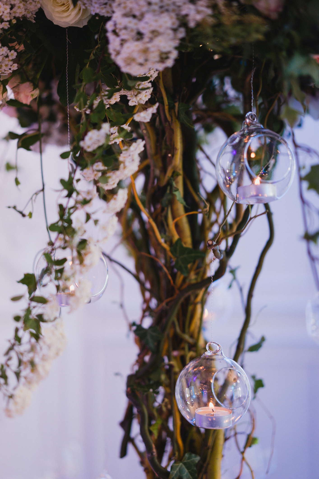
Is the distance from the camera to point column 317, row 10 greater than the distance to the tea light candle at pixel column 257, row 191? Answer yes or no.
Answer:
no
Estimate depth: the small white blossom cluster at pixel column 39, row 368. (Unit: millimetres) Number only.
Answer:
581
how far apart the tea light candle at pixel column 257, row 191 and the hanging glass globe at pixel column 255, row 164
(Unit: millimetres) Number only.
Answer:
27
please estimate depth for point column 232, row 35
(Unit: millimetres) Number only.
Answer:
483
